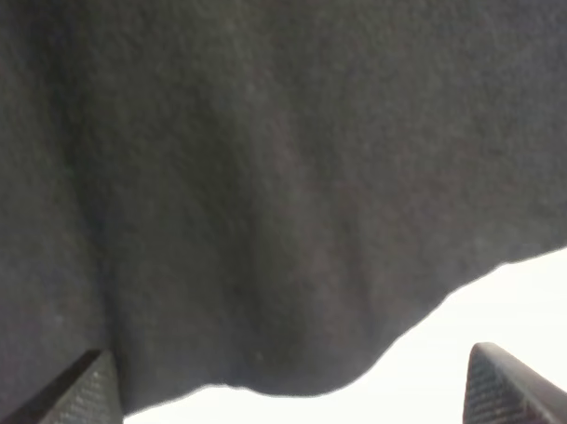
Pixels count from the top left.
camera proximity the spot at (519, 390) vs the spot at (93, 335): spot at (519, 390)
point-to-point distance the spot at (93, 335)–the spot at (102, 295) (cm): 1.0
straight-line distance the spot at (176, 312) to the spot at (49, 283) (cm): 2.8
depth of the spot at (5, 201) (cm): 11.1
the spot at (176, 312) depth from viewpoint (cm): 12.9
range to the spot at (4, 331) (cm): 11.6
